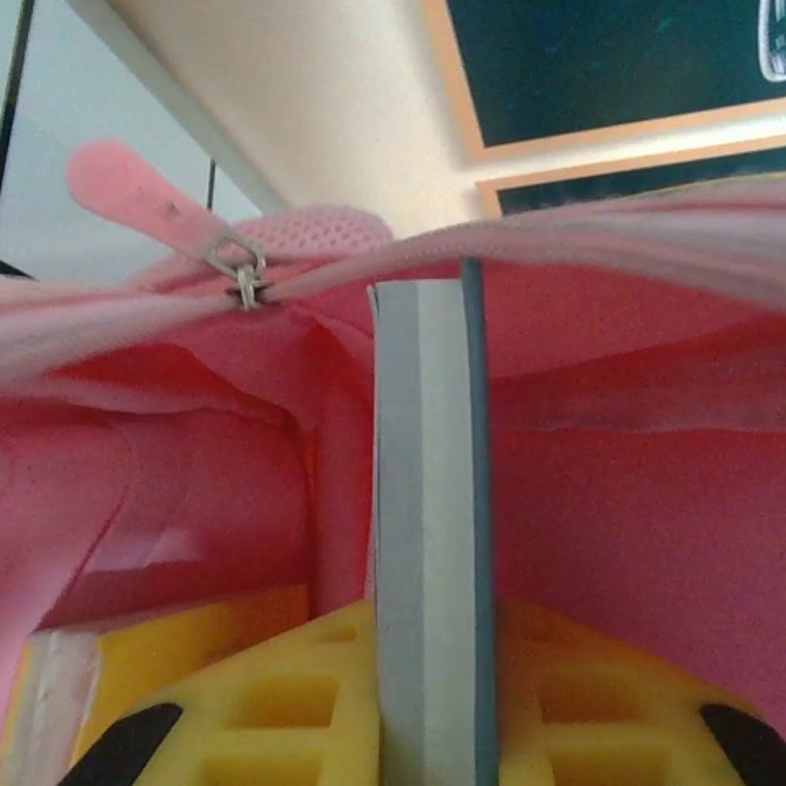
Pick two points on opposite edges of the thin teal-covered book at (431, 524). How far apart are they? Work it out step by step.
True size ≈ 1.1 cm
Edges: (375, 525), (491, 523)
Size in pixels = √((491 − 375)² + (525 − 523)²) = 116 px
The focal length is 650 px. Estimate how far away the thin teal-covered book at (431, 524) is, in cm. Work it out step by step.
Distance from the camera = focal length × true size ÷ size in pixels = 650 × 1.1 ÷ 116 = 6.2 cm
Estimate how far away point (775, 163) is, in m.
0.376
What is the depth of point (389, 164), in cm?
36.4
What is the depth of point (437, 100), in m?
0.318
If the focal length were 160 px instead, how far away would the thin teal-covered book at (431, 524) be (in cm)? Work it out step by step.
Distance from the camera = focal length × true size ÷ size in pixels = 160 × 1.1 ÷ 116 = 1.5 cm
